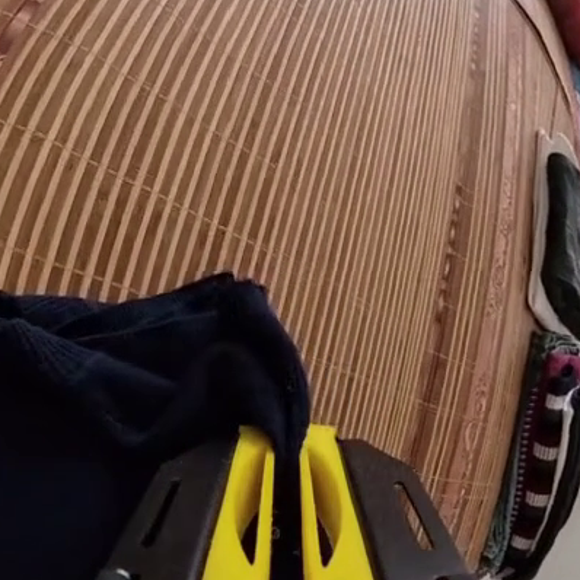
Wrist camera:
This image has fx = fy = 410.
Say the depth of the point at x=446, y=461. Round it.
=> around 50 cm
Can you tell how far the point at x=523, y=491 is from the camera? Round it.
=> around 61 cm
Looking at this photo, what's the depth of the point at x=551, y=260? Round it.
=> around 70 cm
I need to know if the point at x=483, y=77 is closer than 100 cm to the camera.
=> yes
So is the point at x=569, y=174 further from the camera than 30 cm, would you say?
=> yes
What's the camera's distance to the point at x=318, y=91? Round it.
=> around 38 cm
